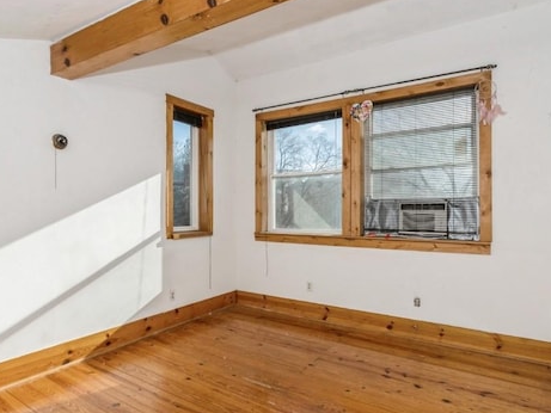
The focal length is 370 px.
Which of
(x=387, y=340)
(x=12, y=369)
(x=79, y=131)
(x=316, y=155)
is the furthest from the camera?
(x=316, y=155)

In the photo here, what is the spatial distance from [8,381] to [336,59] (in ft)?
13.1

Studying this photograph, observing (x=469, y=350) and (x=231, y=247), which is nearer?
(x=469, y=350)

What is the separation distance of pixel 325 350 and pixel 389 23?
2927 mm

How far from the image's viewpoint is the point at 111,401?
221 cm

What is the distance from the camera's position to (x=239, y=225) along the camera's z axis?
14.9ft

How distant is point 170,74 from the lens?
3.67m

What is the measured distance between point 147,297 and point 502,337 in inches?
120

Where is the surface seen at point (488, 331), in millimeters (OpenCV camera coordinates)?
(1746, 1033, 3142)

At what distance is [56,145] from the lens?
2.67 m

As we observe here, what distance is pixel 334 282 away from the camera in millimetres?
3875

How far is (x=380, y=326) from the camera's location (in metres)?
3.58

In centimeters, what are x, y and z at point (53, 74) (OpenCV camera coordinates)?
(-168, -99, 265)

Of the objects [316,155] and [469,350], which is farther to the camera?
[316,155]

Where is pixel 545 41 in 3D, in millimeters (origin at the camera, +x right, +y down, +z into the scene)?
(2062, -1270, 2970)

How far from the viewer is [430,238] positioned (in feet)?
11.3

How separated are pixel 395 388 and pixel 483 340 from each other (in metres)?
1.15

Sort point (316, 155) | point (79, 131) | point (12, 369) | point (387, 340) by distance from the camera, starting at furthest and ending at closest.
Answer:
point (316, 155)
point (387, 340)
point (79, 131)
point (12, 369)

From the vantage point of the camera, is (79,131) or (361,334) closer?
(79,131)

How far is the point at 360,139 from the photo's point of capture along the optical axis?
375 cm

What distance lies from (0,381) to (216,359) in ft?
4.86

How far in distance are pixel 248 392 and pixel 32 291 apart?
66.5 inches

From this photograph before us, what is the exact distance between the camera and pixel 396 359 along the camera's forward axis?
9.70 feet
